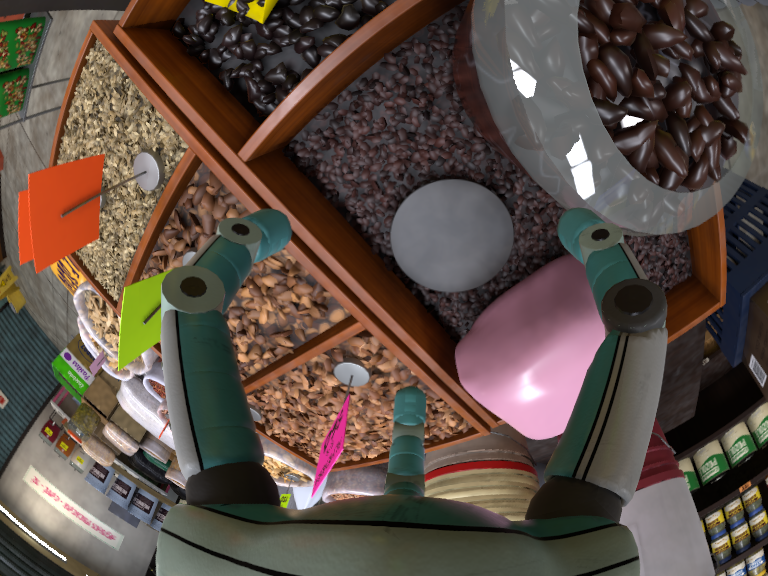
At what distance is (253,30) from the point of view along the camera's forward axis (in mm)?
268

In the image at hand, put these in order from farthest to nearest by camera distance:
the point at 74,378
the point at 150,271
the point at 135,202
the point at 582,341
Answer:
the point at 74,378 → the point at 150,271 → the point at 135,202 → the point at 582,341

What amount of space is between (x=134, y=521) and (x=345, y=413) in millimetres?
3723

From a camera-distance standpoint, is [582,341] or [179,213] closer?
[582,341]

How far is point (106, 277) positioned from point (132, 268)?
12.6 cm

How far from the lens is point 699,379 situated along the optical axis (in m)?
0.64

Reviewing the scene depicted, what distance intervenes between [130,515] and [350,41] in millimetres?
3994

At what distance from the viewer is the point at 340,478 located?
0.83 meters

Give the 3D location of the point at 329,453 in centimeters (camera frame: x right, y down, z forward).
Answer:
(-6.1, 18.6, 31.5)

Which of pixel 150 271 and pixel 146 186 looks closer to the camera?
pixel 146 186

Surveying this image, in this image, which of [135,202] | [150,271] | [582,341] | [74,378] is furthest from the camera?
[74,378]

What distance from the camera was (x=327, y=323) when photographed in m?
0.40

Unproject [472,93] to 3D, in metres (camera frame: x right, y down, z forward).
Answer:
(0.062, -0.137, 0.184)

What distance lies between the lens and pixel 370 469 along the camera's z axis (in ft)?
2.76

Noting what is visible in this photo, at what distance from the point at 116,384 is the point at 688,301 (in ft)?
10.37

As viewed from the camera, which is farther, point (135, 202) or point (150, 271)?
point (150, 271)

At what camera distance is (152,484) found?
3.19 m

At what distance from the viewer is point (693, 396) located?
2.255ft

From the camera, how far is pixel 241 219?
4.01 inches

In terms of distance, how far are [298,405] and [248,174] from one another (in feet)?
1.29

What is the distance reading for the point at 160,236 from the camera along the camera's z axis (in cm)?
34.8

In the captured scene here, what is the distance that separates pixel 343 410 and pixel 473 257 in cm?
24.3

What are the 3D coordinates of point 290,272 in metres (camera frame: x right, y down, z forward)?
(-0.106, -0.018, 0.342)
